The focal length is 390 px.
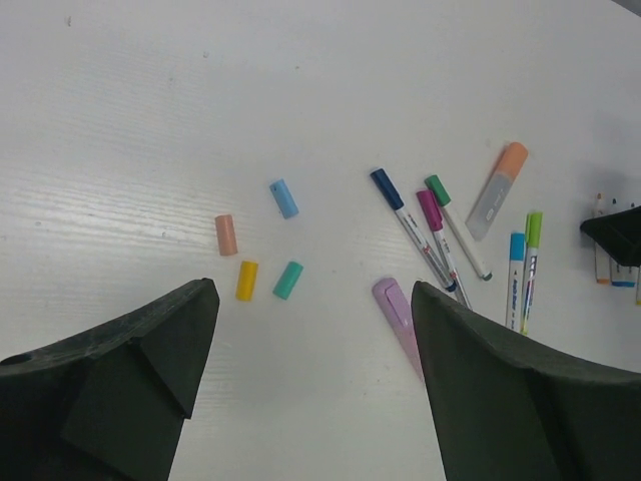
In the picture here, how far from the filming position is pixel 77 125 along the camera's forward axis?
267 millimetres

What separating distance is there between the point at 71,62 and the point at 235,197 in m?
0.143

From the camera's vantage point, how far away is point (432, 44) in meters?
0.393

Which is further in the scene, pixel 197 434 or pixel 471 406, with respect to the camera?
pixel 197 434

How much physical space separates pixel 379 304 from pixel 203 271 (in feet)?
0.506

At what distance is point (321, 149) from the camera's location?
33.9cm

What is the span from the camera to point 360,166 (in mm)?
353

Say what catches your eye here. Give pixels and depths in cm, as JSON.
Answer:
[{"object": "lilac highlighter", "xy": [398, 313], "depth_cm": 34.5}, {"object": "blue-capped pen", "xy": [516, 280], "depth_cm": 41.6}, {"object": "green-capped pen", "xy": [530, 264], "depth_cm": 42.6}, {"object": "orange-capped highlighter", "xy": [497, 188], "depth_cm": 40.1}]

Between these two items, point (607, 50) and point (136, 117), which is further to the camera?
point (607, 50)

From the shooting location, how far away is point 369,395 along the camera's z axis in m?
0.349

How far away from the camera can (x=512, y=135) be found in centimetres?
43.3

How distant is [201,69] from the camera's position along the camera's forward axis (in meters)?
0.302

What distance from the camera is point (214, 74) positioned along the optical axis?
1.002 feet

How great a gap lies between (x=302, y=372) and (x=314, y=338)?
29mm

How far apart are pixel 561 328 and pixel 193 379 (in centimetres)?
45.9

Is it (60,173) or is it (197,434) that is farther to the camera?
(197,434)

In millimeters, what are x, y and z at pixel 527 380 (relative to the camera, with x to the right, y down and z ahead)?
(32, 22, 62)

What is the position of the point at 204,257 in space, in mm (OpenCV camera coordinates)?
(-91, 10, 297)
